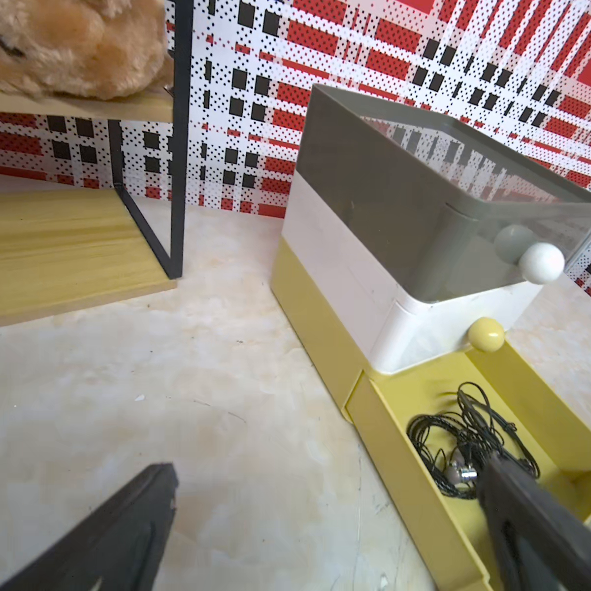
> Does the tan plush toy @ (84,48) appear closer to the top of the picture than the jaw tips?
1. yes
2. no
1.
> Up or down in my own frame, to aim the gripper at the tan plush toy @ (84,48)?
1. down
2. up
2.
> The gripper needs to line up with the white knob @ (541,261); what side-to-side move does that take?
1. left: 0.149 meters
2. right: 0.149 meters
2.
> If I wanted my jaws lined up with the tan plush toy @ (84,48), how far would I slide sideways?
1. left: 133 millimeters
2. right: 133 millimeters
1.
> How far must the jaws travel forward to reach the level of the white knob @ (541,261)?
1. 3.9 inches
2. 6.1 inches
2.
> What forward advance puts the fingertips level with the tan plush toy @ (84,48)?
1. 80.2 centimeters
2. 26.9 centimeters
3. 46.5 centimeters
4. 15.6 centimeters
4.
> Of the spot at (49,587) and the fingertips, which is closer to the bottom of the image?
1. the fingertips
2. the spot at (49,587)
2.
